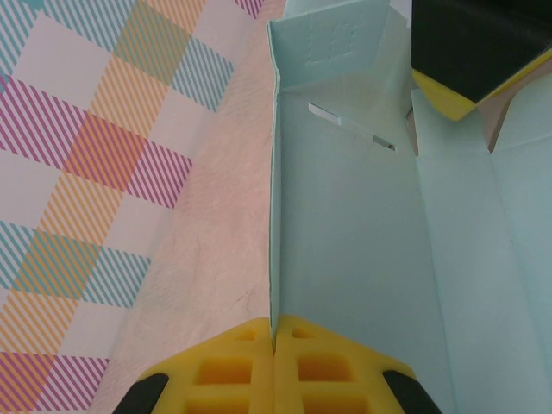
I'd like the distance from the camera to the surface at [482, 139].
Around 19.8 cm.
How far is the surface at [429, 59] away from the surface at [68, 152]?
Around 46.7 cm.
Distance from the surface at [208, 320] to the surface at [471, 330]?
Around 27.6 cm.
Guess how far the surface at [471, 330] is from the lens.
Around 16.5 cm.
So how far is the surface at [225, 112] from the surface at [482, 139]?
Around 39.0 cm.
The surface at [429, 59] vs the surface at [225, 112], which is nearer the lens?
The surface at [429, 59].
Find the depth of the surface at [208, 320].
Around 37.4 cm.
